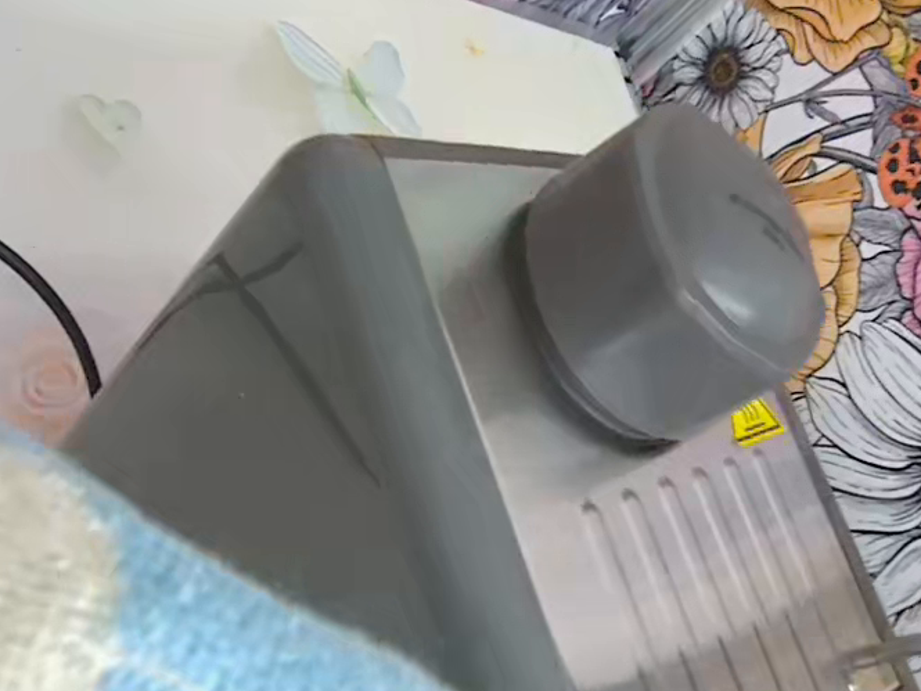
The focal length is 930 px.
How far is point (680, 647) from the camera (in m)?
0.227
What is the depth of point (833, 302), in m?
0.849
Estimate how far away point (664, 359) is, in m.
0.217
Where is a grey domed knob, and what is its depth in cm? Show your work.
Location: (665, 245)
Edges: (597, 149), (736, 406)
Size in pixels = √((736 − 597)² + (406 − 149)²) = 292 px
Real size ≈ 6.7 cm
Depth = focal length × real size / size in pixels = 930 × 6.7 / 292 = 21.3 cm
